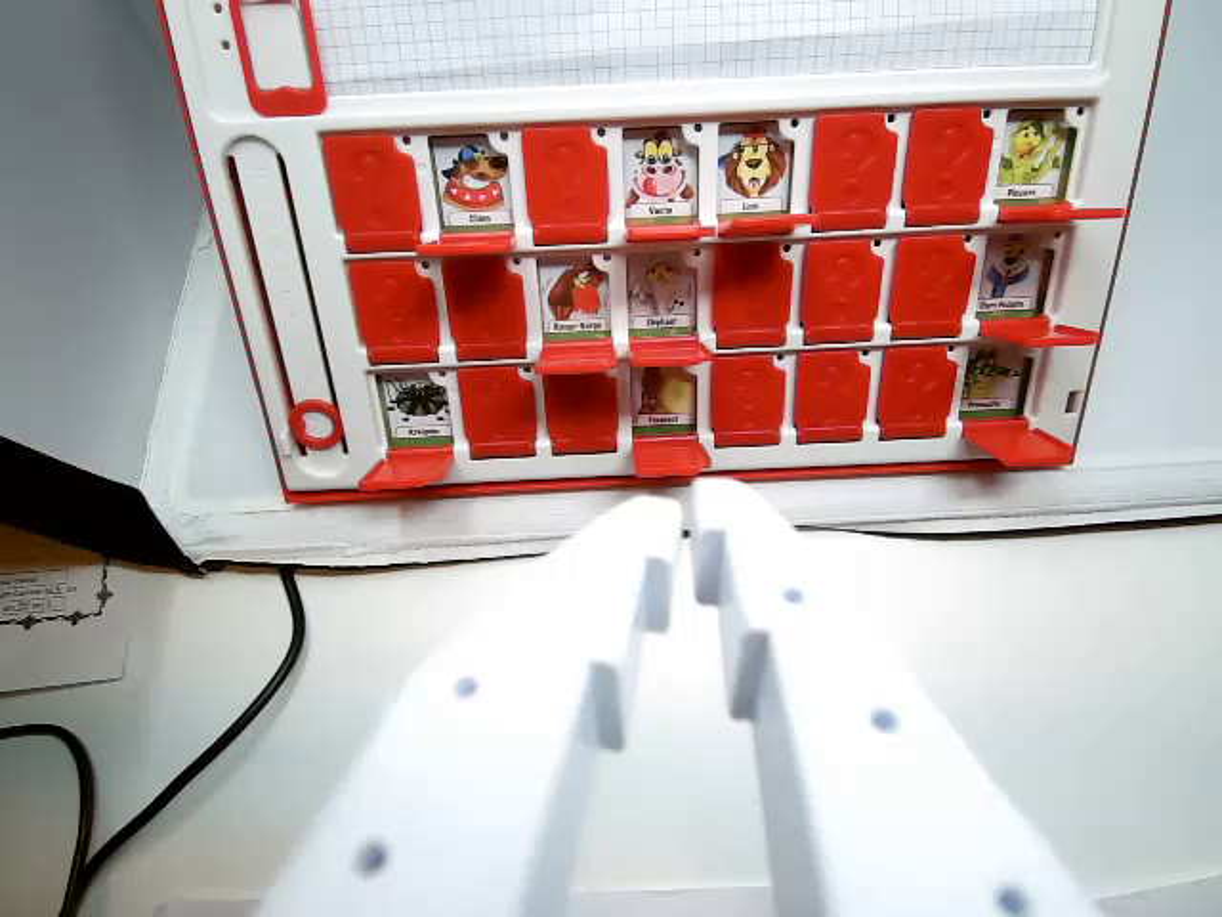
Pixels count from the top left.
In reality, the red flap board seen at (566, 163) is 1 in wide.
